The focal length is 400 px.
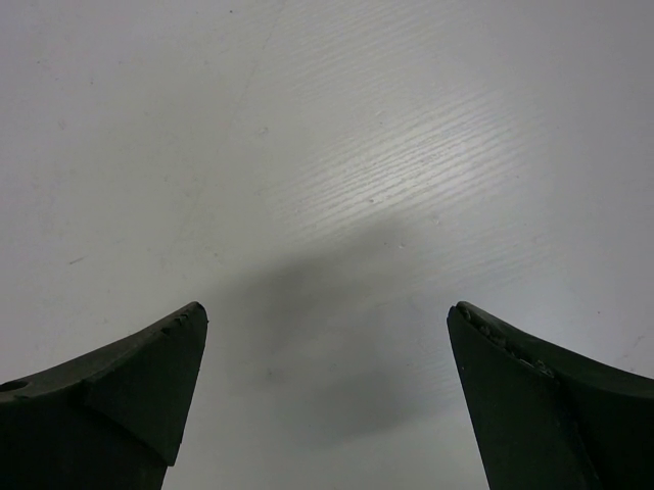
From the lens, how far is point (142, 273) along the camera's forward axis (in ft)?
0.83

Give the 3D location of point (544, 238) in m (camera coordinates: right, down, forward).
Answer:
(0.120, -0.005, 0.225)

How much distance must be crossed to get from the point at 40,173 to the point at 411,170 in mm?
234

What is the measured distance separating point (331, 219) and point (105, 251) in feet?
0.48

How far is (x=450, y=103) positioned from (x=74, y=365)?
0.701 feet

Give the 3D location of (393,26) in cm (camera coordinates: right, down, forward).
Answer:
(3.5, -12.6, 22.6)

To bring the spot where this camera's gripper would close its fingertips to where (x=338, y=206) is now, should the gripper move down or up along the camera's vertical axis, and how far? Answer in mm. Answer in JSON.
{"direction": "up", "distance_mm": 47}

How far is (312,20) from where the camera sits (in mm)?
230

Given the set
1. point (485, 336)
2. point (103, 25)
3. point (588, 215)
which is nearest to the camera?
point (485, 336)

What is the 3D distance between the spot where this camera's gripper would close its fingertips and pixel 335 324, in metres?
0.10

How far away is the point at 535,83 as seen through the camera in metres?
0.22

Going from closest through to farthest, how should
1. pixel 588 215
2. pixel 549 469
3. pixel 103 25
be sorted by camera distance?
pixel 549 469 < pixel 588 215 < pixel 103 25

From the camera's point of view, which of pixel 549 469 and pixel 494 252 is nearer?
pixel 549 469

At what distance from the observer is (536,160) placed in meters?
0.22

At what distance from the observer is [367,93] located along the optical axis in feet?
0.75

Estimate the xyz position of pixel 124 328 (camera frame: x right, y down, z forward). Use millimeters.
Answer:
(-138, 54, 265)

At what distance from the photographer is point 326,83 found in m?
0.23

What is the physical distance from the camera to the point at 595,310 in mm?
225

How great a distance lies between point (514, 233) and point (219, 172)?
17.6 centimetres

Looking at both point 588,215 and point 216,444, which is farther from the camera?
point 216,444

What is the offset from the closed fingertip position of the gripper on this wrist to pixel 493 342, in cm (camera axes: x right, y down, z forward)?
(4.6, 0.2, -4.0)

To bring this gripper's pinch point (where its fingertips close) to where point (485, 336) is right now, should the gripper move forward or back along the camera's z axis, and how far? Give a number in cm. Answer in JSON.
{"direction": "back", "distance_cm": 3.4}

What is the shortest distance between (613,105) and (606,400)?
21.3 centimetres

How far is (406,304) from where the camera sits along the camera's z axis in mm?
236

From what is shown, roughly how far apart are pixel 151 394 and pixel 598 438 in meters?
0.10

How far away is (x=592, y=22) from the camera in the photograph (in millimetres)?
215
